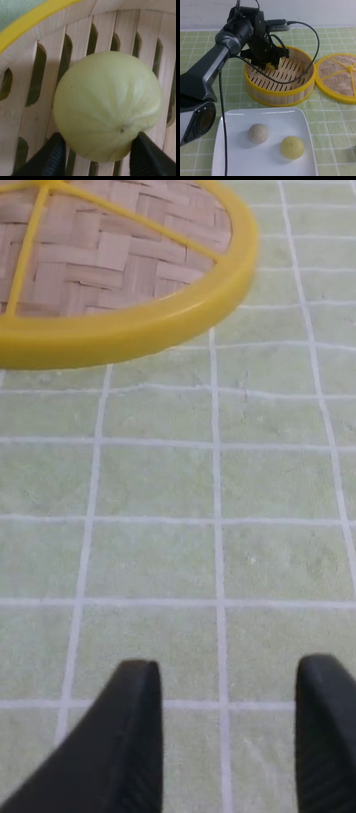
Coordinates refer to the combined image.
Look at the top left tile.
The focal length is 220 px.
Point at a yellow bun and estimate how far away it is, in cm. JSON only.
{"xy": [107, 104], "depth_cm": 9.9}
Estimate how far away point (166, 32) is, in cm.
15.1
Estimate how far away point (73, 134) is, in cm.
10.1
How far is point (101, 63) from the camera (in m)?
0.106
